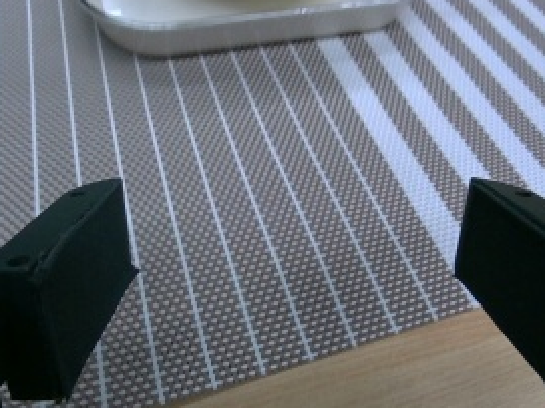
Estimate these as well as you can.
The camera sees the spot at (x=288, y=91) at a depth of 6.6 in.
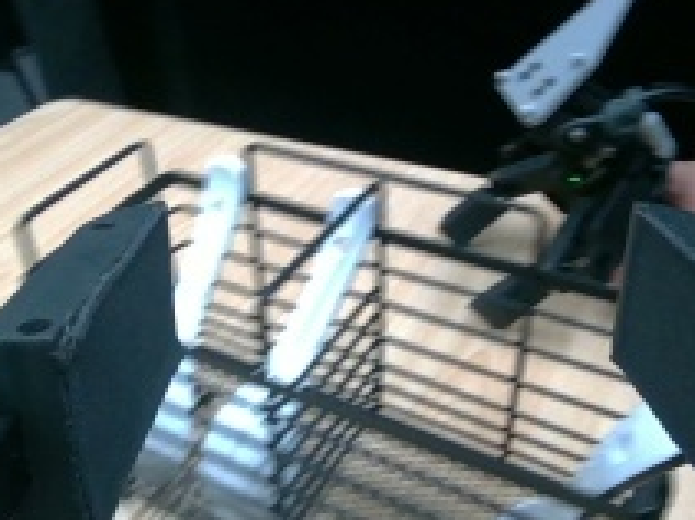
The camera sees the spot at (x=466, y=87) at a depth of 43.3 in.
